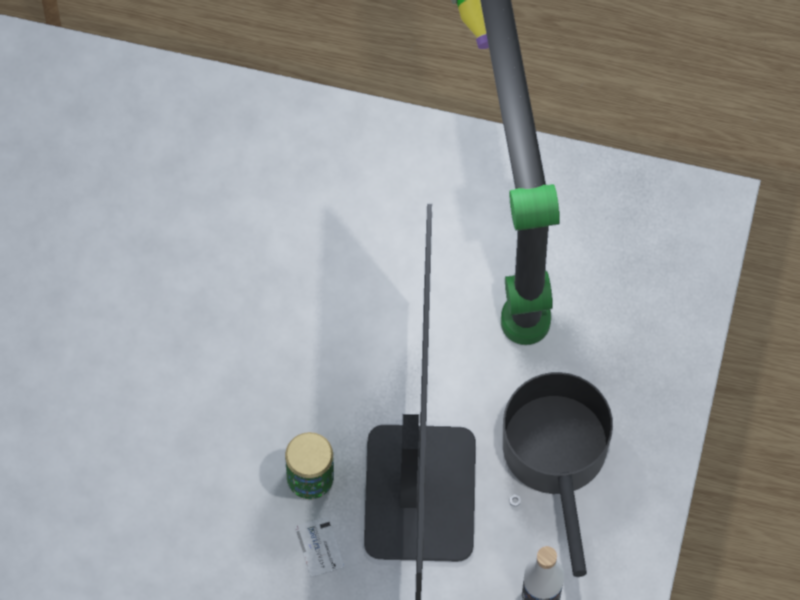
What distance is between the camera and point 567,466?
17.782ft

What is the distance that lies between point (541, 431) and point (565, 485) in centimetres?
15.7

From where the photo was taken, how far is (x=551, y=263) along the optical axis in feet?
18.222

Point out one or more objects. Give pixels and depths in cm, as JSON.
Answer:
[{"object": "monitor", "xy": [402, 478], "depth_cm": 525.9}, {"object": "pot", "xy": [558, 442], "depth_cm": 543.5}]

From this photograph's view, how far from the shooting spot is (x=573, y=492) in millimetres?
5308

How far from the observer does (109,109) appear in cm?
565.1

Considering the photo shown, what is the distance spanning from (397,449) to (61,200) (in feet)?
2.258

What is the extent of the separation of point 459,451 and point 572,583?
27.3cm

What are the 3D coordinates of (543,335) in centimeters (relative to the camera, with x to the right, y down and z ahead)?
(22.6, 5.6, 548.7)

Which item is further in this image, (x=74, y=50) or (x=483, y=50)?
(x=483, y=50)

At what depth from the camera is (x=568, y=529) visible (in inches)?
207.50

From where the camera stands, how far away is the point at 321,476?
209.14 inches

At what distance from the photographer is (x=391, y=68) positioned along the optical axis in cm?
660.8

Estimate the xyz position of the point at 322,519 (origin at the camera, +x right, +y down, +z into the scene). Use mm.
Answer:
(-120, 340, 5387)

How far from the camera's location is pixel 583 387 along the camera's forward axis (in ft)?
17.720

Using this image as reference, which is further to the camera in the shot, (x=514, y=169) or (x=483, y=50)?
(x=483, y=50)

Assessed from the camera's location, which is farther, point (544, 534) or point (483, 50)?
point (483, 50)

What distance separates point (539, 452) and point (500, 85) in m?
0.600
